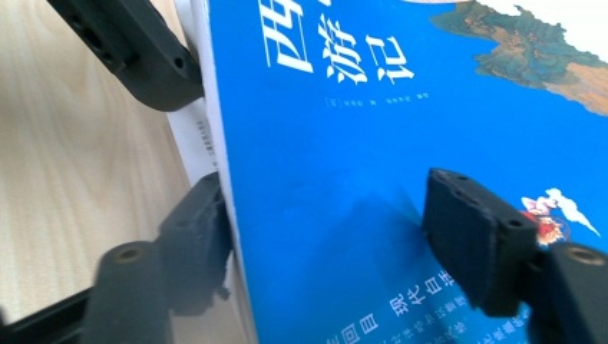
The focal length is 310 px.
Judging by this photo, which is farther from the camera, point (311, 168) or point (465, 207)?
point (311, 168)

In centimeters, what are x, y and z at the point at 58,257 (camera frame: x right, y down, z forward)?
(-9.6, 3.3, 12.0)

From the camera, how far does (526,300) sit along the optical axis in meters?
0.063

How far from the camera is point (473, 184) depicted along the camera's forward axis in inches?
3.13

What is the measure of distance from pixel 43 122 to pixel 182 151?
0.072 meters

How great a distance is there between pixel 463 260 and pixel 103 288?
2.93 inches

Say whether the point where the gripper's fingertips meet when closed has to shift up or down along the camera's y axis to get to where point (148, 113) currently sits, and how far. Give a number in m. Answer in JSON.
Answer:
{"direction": "up", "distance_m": 0.037}

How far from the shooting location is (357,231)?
8.8 centimetres

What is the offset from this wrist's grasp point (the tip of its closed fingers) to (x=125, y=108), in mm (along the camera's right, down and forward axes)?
(-103, -40, 52)

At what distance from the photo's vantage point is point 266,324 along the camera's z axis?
0.243ft

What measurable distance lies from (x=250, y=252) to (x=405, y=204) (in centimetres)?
4.9

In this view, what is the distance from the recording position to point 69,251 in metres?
0.122

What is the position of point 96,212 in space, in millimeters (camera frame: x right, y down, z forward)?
(-88, 18, 131)

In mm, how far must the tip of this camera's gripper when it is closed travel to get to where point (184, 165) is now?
75

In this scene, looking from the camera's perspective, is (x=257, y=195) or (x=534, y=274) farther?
(x=257, y=195)

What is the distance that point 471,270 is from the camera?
0.232 ft

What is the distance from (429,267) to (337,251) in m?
0.026

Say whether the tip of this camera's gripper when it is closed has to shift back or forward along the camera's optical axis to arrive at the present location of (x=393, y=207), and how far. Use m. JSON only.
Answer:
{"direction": "back", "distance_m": 0.018}

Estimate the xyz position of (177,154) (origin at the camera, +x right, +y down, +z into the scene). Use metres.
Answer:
(-0.061, -0.008, 0.151)

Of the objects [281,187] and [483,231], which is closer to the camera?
[483,231]

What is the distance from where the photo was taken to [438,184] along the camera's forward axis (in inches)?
3.30

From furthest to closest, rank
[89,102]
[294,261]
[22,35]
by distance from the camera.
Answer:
[22,35]
[89,102]
[294,261]

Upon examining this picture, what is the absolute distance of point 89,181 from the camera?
13.9cm

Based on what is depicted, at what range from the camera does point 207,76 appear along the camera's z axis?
3.64 inches

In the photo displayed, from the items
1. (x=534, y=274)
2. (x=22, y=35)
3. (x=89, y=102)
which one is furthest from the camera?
(x=22, y=35)

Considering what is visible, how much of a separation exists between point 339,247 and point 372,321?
2.0 centimetres

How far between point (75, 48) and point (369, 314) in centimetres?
21.8
